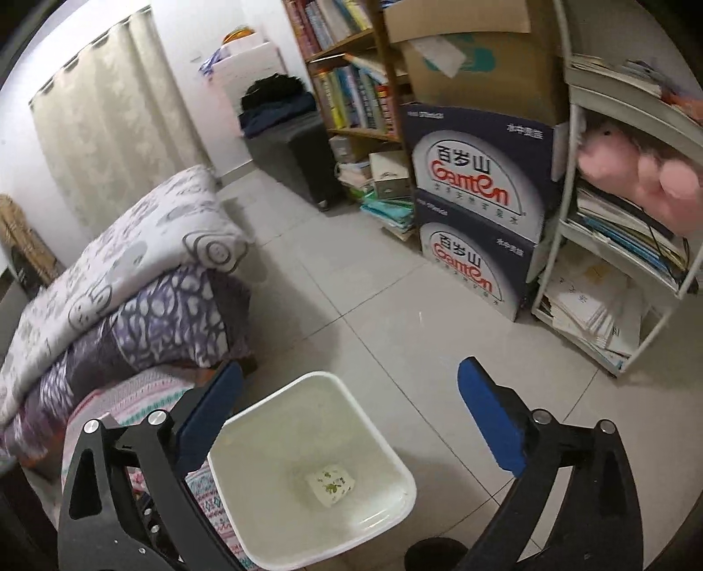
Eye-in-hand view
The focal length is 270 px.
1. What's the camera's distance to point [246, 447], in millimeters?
339
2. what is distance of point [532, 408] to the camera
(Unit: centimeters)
44.0
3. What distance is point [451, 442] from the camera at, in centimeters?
45.4
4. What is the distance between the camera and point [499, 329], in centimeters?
59.3
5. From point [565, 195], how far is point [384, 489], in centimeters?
61.0
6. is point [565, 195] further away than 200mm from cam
yes
